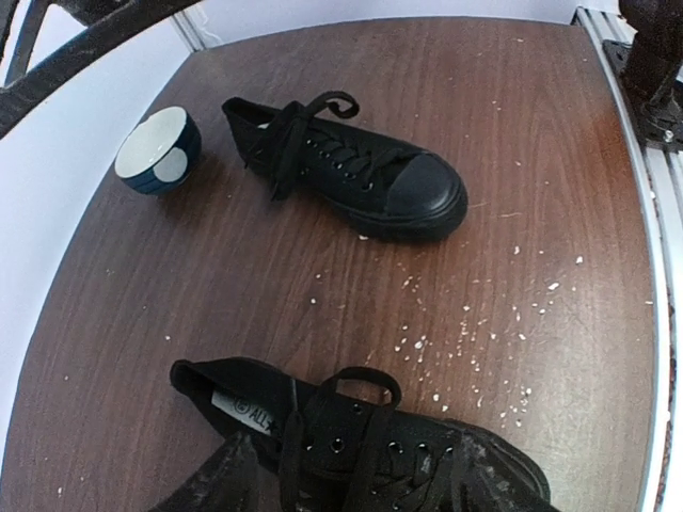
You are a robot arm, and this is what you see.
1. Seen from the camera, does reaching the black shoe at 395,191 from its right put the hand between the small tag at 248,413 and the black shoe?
no
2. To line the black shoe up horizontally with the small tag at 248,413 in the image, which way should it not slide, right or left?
right
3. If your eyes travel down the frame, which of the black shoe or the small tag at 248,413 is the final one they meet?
the small tag
